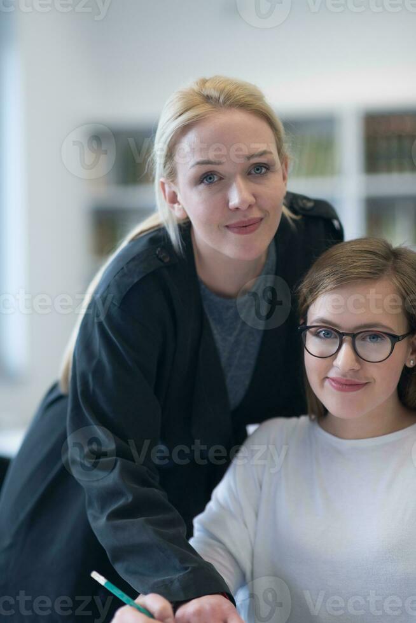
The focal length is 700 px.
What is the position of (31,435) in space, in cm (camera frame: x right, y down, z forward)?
(-41, 28, 161)

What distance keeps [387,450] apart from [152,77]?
3248mm

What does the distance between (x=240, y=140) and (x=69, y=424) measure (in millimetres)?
583

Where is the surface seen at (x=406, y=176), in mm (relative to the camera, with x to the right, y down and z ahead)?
(1000, -682, 3541)

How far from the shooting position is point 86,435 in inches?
48.3

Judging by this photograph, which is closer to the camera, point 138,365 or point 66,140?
point 138,365

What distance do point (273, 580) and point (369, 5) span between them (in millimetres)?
2868

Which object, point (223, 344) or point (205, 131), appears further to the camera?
point (223, 344)

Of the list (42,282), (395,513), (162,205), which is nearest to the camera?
(395,513)

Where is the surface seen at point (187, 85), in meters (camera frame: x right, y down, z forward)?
(-0.04, -0.42, 1.31)

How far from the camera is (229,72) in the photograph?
3.88 meters

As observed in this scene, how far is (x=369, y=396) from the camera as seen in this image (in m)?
1.17

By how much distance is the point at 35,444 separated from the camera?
1564mm

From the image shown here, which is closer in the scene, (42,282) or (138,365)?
(138,365)

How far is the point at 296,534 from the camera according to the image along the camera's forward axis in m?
1.20

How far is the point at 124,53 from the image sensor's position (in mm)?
4004

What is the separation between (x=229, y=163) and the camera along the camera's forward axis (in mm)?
1210

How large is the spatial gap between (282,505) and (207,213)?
1.75 ft

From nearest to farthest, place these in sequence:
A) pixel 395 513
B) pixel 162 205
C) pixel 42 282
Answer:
pixel 395 513, pixel 162 205, pixel 42 282

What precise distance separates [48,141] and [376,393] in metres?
2.88

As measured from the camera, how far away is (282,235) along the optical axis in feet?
4.78

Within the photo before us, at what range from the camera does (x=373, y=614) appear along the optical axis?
3.68 ft

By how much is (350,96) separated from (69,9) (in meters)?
1.54
